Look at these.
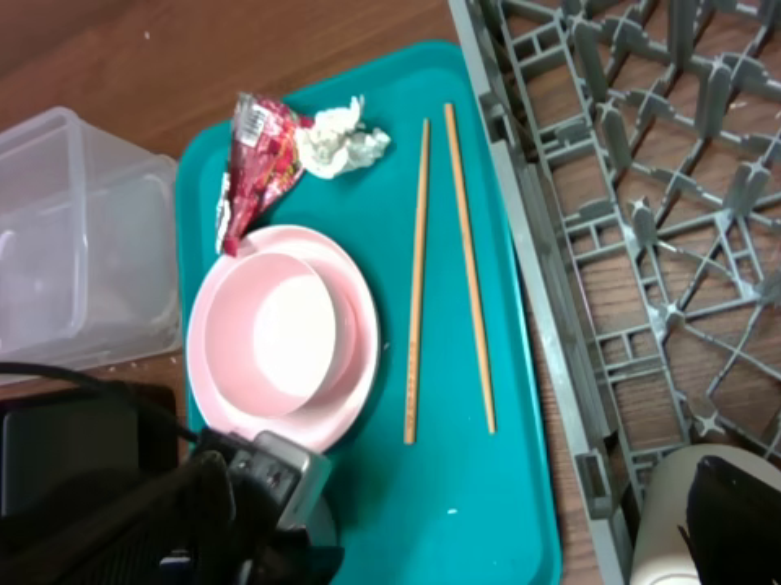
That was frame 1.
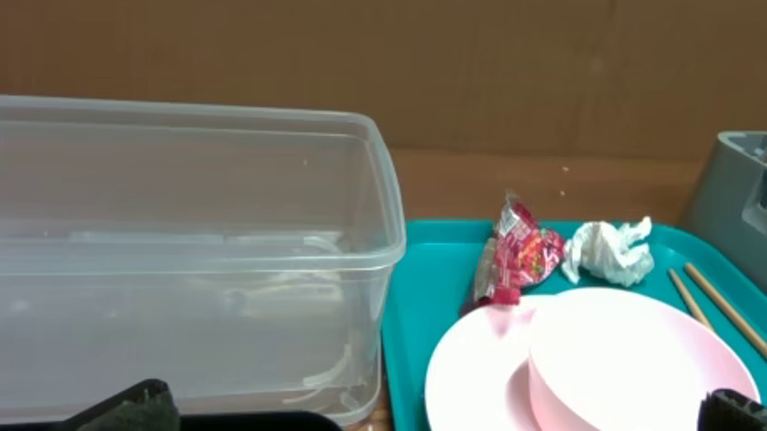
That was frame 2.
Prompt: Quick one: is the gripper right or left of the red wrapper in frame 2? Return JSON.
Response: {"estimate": "left"}

